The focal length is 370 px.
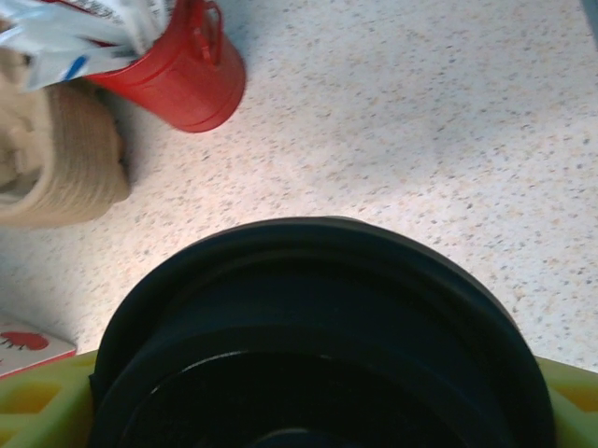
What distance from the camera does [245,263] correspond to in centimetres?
6.6

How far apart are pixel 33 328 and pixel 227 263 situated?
1.274 feet

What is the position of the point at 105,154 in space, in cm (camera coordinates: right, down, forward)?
(-15.2, -5.7, 28.2)

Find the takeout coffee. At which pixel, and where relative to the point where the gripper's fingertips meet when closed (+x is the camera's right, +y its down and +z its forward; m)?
(318, 328), offset (0.001, -0.021, -0.042)

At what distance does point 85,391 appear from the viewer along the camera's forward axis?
0.07m

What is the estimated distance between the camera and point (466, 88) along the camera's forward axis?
28.1 centimetres

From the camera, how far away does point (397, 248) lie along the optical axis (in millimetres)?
61

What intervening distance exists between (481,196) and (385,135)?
0.285 feet

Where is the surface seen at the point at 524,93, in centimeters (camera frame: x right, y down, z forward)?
(16.8, -10.1, 27.1)

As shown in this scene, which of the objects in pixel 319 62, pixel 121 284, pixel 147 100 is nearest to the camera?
pixel 147 100

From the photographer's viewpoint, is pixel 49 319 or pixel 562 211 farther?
pixel 49 319

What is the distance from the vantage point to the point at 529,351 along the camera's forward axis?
0.209 ft

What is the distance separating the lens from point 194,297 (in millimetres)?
67

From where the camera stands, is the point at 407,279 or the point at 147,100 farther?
the point at 147,100

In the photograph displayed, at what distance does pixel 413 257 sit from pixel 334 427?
0.03 meters

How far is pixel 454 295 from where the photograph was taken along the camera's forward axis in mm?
61

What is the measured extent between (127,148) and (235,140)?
0.11 meters

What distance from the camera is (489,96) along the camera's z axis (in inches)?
10.90
